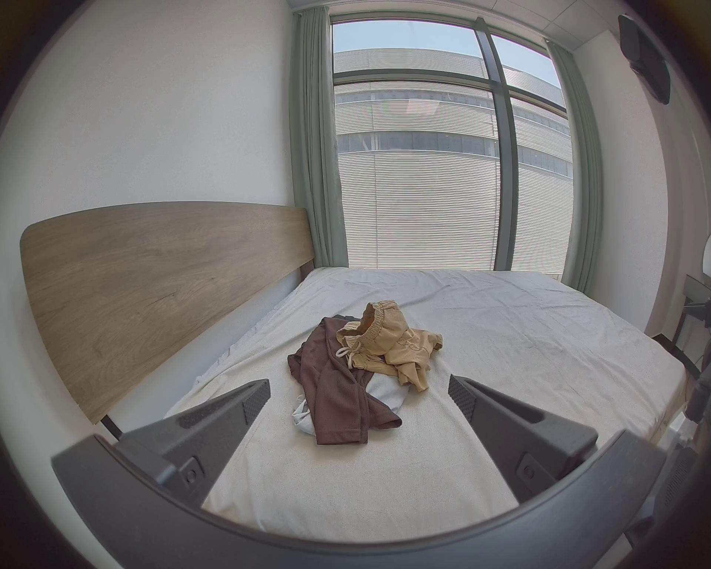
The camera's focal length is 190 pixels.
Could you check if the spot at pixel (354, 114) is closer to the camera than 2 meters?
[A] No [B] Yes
B
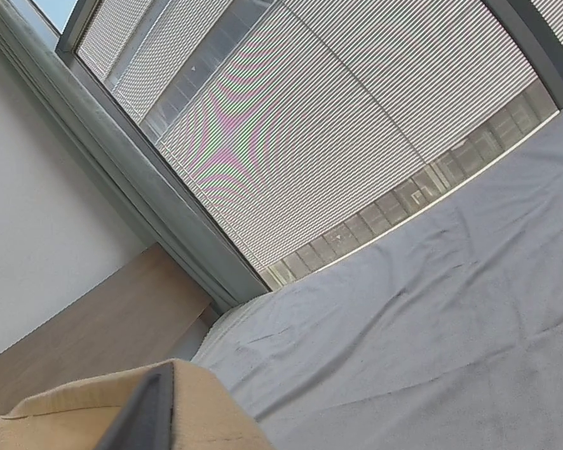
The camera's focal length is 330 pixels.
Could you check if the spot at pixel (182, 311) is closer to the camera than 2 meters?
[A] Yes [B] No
A
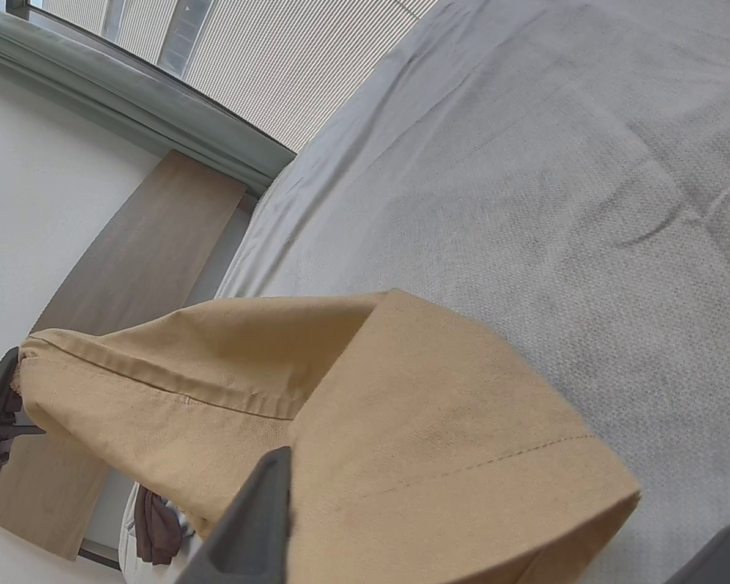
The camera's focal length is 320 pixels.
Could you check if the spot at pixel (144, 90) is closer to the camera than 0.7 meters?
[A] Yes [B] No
B
